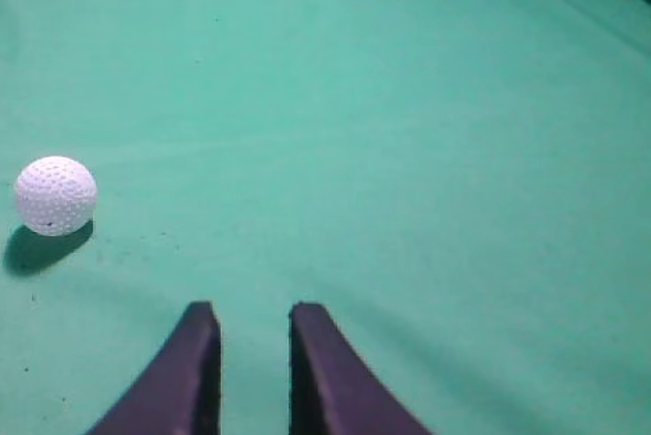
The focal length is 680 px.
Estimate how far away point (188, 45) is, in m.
0.485
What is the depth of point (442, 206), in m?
0.321
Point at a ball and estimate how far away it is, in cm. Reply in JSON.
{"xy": [54, 191], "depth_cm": 31.8}
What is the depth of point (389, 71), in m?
0.420
